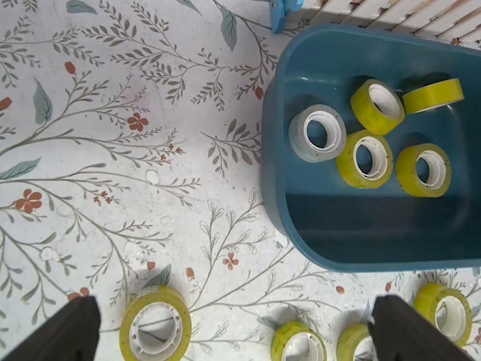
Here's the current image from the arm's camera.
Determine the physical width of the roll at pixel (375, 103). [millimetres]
47
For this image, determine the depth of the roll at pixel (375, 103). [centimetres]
29.7
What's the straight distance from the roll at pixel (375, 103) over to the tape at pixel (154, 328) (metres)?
0.263
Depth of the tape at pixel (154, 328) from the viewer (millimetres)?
223
